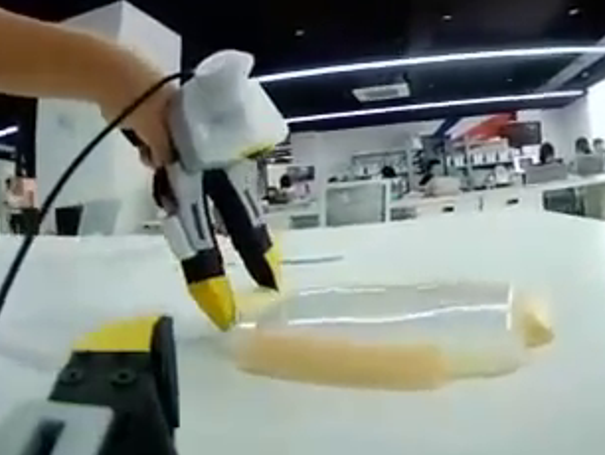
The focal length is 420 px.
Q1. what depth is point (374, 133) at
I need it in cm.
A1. Roughly 516.5 cm from the viewpoint.

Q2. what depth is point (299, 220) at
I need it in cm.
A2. Roughly 276.3 cm from the viewpoint.

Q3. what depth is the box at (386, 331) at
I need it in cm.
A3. Roughly 28.6 cm from the viewpoint.

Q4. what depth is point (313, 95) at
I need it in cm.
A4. Roughly 508.8 cm from the viewpoint.

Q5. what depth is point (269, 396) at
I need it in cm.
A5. Roughly 21.2 cm from the viewpoint.

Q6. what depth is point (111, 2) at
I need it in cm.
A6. Roughly 302.9 cm from the viewpoint.

